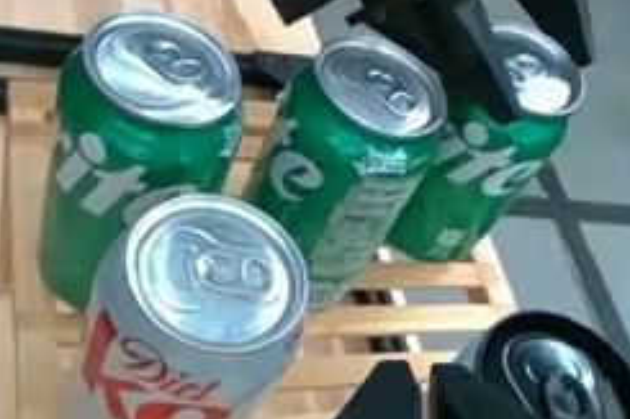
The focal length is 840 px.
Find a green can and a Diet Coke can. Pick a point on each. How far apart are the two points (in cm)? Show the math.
Green can: at (150, 114), depth ≈ 26.5 cm
Diet Coke can: at (201, 273), depth ≈ 24.1 cm
Gap across the image ≈ 5.4 cm
Depth gap = 26.5 − 24.1 = 2.4 cm
Distance = √(gap across the image² + depth gap²) = √(5.4² + 2.4²) = 5.9 cm
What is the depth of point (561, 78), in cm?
36.9
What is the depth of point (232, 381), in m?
0.239
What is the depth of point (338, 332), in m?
0.396
